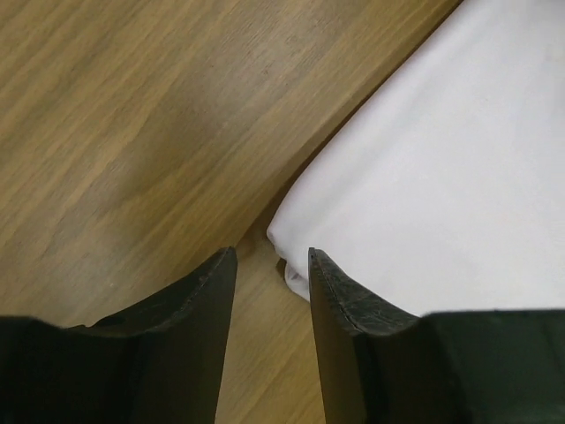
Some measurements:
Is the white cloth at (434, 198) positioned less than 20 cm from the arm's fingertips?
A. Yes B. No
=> A
